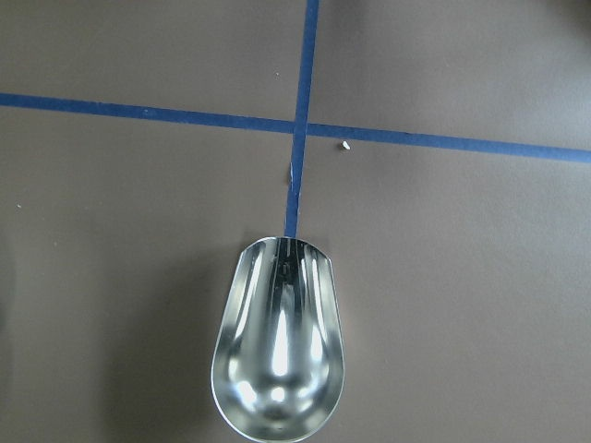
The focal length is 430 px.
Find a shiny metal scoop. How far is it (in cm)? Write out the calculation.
Pixel: (278, 368)
Edge pixels: (217, 339), (341, 339)
Apparent size = 341 - 217 = 124 px
Actual size ≈ 9.4 cm
Depth = focal length × actual size / apparent size = 430 × 9.4 / 124 = 32.6 cm
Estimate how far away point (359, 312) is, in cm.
34.9
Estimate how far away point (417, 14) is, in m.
0.344
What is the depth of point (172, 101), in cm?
33.8
